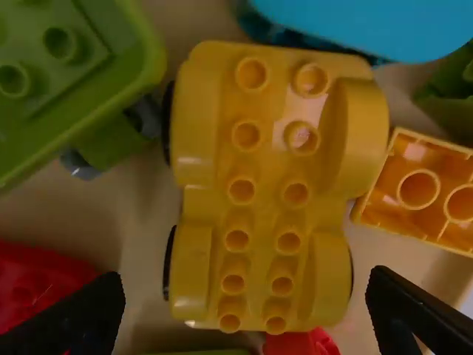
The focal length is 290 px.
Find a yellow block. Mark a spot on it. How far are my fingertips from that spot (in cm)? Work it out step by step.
Where the fingertips would meet: at (244, 285), depth ≈ 9.5 cm
Yellow block: at (279, 129), depth ≈ 7.8 cm
Forward = object depth - fingertip depth = 7.8 - 9.5 = -1.7 cm
Right of the fingertips ≈ 0.9 cm
Down from the fingertips ≈ -4.8 cm
Distance = √(forward² + right² + down²) = √((-1.7)² + 0.9² + (-4.8)²) = 5.2 cm
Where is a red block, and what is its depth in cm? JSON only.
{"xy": [315, 342], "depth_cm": 11.9}
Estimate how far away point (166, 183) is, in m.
0.111
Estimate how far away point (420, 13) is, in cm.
6.7
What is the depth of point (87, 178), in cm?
8.8
